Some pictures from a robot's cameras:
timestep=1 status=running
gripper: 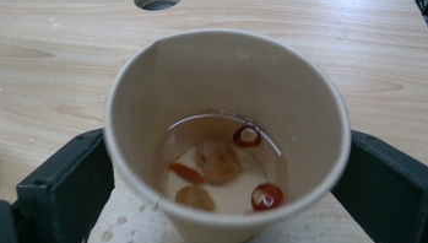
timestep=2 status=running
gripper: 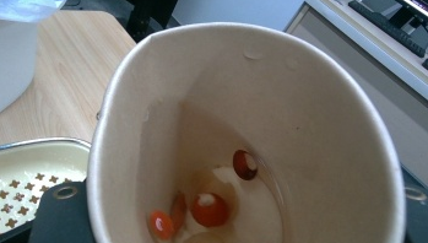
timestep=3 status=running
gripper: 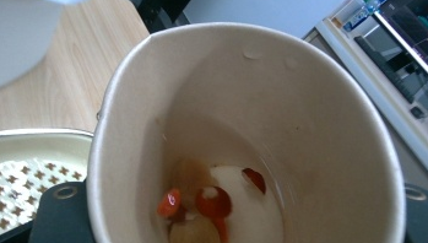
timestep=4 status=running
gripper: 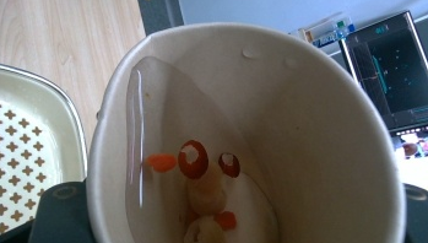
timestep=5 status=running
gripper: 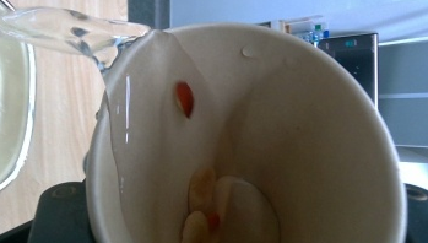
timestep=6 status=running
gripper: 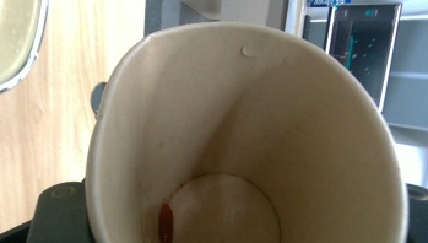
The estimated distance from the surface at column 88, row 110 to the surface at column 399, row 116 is 1946 mm.
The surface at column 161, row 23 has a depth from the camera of 1476 mm.
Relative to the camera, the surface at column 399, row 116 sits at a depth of 1753 mm.
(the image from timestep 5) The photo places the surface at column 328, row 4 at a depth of 1260 mm.
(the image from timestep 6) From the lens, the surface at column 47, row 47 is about 275 mm away.
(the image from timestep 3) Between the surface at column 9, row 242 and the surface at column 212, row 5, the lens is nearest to the surface at column 9, row 242.
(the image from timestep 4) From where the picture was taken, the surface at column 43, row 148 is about 207 mm away.
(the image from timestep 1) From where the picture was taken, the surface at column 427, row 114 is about 184 mm away.
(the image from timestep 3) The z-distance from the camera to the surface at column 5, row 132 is 185 mm.
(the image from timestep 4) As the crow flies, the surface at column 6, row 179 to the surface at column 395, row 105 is 1787 mm.
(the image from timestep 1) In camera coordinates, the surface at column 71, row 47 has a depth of 226 mm.
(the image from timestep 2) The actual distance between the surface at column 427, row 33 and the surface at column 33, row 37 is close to 1941 mm.
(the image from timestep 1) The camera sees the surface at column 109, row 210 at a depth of 142 mm.
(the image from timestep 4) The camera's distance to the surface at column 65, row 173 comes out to 211 mm.
